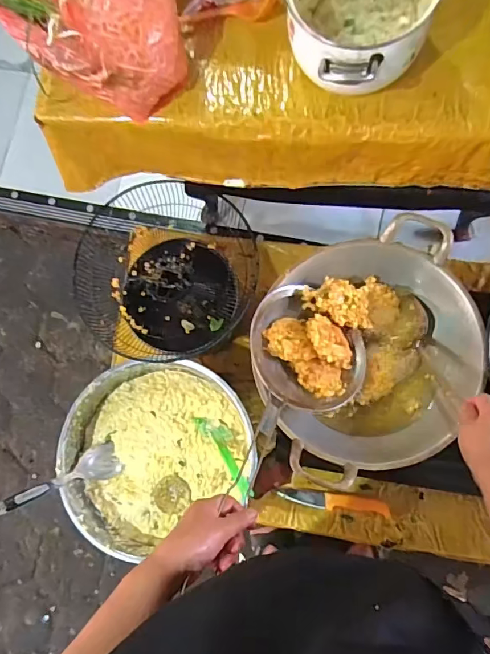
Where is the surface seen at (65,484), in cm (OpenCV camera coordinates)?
(-34.3, 30.3, 84.0)

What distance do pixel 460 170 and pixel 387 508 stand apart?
2.068ft

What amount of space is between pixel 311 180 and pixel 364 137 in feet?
0.414

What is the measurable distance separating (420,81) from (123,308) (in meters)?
0.623

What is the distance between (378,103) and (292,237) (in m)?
0.682

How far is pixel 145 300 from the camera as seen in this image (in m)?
0.912

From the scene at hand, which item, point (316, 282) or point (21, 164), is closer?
point (316, 282)

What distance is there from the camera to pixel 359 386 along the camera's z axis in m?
0.753

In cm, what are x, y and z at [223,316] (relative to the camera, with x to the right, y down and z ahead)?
(-4.2, -1.6, 88.1)

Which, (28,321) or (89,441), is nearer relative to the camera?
(89,441)

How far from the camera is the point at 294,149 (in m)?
0.747

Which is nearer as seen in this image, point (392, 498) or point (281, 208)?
point (392, 498)

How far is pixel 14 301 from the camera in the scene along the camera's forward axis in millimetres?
1444

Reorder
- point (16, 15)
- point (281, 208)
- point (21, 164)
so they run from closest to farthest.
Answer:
point (16, 15) < point (281, 208) < point (21, 164)

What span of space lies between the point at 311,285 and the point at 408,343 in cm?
19.6

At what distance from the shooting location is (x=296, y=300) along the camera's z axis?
2.592 ft

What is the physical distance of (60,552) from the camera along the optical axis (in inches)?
49.22

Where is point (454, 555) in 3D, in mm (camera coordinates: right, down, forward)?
(404, 440, 813)

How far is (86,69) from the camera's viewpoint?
26.09 inches

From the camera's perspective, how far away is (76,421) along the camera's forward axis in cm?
88.3

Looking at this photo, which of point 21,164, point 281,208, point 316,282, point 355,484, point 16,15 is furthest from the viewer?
point 21,164

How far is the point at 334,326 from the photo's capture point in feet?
2.500

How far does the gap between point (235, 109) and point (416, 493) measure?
2.506ft
